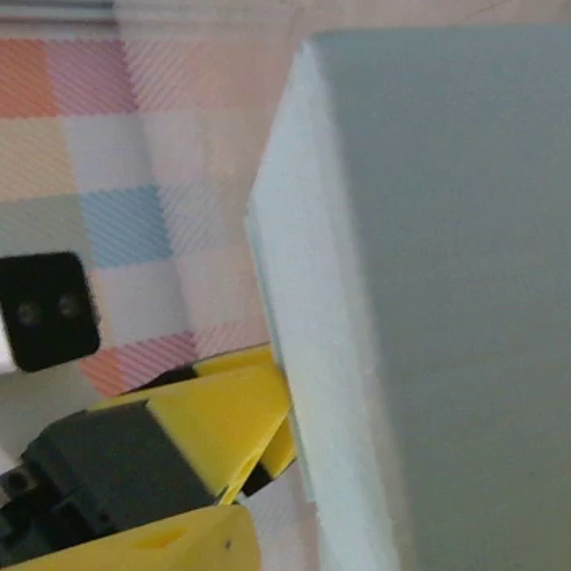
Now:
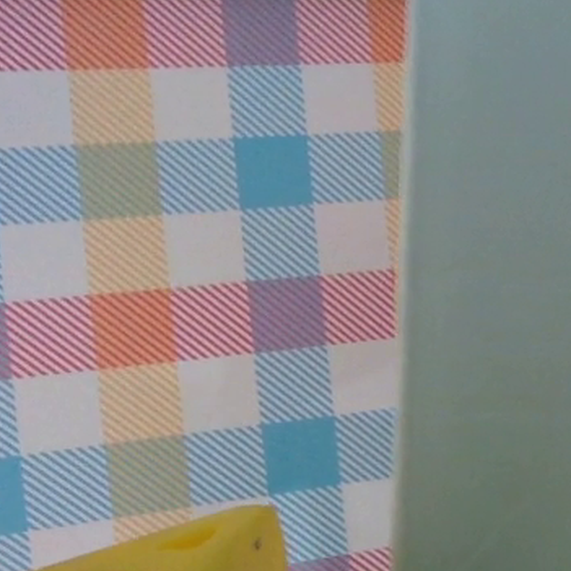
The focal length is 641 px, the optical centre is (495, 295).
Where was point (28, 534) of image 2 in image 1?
out of view
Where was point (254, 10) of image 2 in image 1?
out of view
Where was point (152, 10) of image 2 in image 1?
out of view
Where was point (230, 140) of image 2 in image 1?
out of view
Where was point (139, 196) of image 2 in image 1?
out of view
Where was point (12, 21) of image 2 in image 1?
out of view
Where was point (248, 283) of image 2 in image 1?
out of view
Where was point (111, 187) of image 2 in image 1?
out of view
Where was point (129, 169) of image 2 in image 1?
out of view
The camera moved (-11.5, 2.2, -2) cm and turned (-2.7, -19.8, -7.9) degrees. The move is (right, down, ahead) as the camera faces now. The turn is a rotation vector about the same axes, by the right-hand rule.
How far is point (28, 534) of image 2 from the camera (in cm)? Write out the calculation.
Match in image 1: out of view, so can't triangulate
Estimated depth: about 71.7 cm
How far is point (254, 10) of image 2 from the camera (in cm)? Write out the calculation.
Match in image 1: out of view, so can't triangulate
Estimated depth: about 77.8 cm
